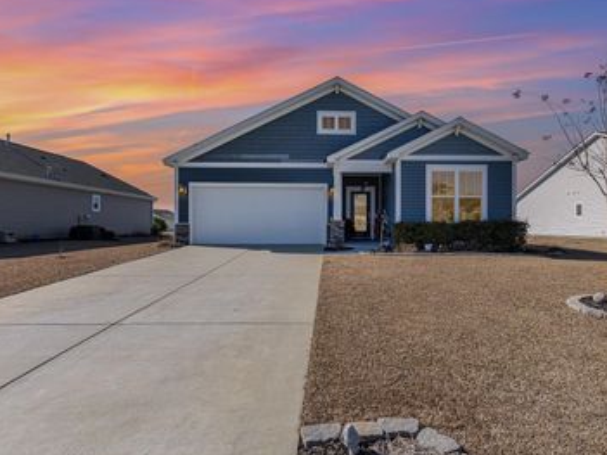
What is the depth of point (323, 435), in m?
3.176
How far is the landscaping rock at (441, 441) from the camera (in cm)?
305.7
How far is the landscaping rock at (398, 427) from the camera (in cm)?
324.4
